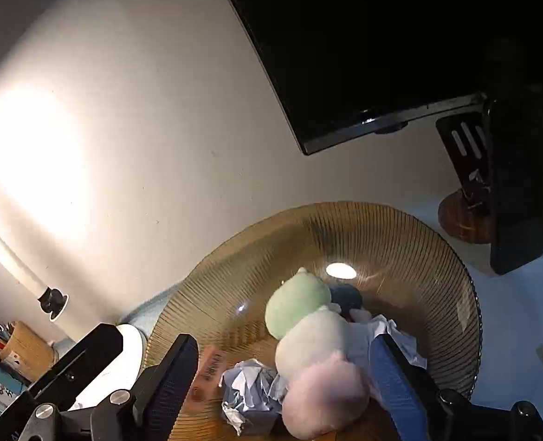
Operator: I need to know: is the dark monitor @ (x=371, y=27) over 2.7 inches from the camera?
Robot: Yes
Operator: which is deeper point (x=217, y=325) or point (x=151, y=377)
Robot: Point (x=217, y=325)
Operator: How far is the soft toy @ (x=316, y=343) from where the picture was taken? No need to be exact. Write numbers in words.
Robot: Six inches
